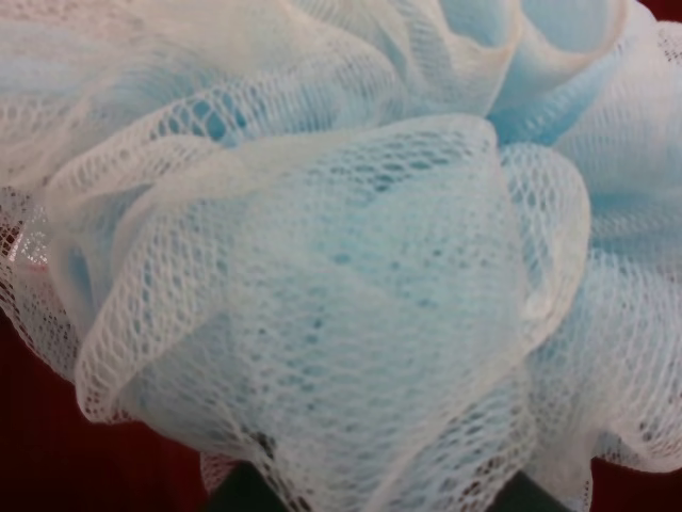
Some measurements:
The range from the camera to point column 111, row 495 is 33.9 centimetres.
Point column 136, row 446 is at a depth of 35.1 centimetres.
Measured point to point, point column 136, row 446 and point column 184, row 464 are 2.9 centimetres apart.
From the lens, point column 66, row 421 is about 35.4 centimetres away.
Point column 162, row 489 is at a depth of 34.0 centimetres.
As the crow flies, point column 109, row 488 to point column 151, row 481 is 2.2 centimetres.
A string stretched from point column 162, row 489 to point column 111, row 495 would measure 2.6 centimetres.
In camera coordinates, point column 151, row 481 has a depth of 34.2 centimetres.
